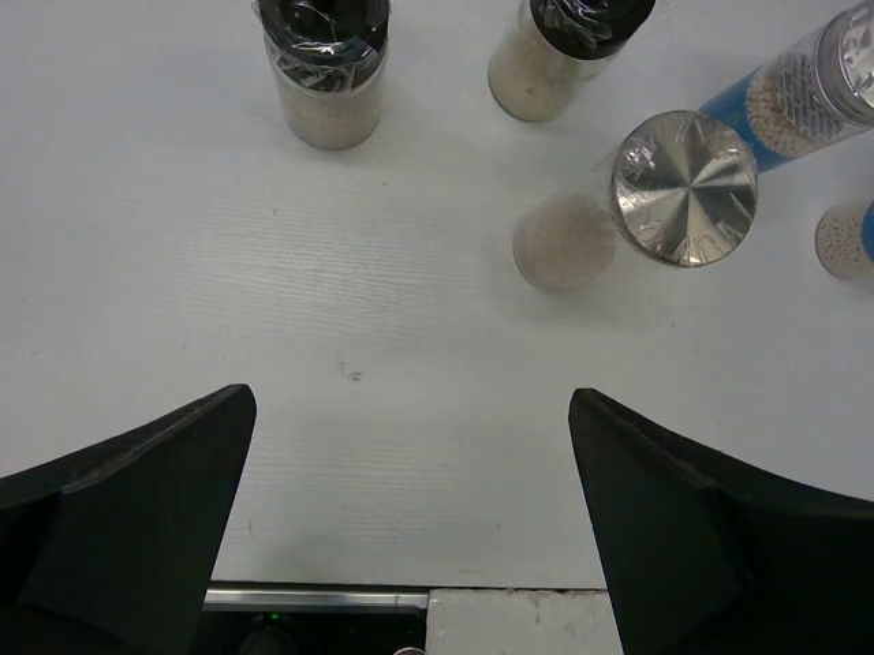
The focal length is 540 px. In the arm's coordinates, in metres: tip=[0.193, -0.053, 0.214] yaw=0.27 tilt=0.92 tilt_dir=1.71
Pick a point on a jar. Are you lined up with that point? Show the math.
Jar: pixel (809, 98)
Going straight down, the gripper lands at: (371, 370)
Error right in the image ≈ 0.211 m
Error up in the image ≈ 0.139 m
Image right, in the arm's axes = (cos(yaw), sin(yaw)) = (cos(0.27), sin(0.27)) = (0.964, 0.267)
Image up, in the arm's axes = (-sin(yaw), cos(yaw)) = (-0.267, 0.964)
Move = error right * image right + error up * image up = 0.211 * (0.964, 0.267) + 0.139 * (-0.267, 0.964) = (0.166, 0.190) m
Target = tip + move = (0.193, -0.053) + (0.166, 0.190) = (0.359, 0.137) m
Length of the move = sqrt(0.166^2 + 0.190^2) = 0.252 m
Lined up (within 0.02 m)? 0.252 >= 0.02, so no
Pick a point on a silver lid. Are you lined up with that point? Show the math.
Silver lid: pixel (684, 187)
Going straight down, the gripper lands at: (371, 370)
Error right in the image ≈ 0.122 m
Error up in the image ≈ 0.081 m
Image right, in the arm's axes = (cos(yaw), sin(yaw)) = (cos(0.27), sin(0.27)) = (0.964, 0.267)
Image up, in the arm's axes = (-sin(yaw), cos(yaw)) = (-0.267, 0.964)
Move = error right * image right + error up * image up = 0.122 * (0.964, 0.267) + 0.081 * (-0.267, 0.964) = (0.096, 0.111) m
Target = tip + move = (0.193, -0.053) + (0.096, 0.111) = (0.289, 0.058) m
Length of the move = sqrt(0.096^2 + 0.111^2) = 0.147 m
Lined up (within 0.02 m)? 0.147 >= 0.02, so no
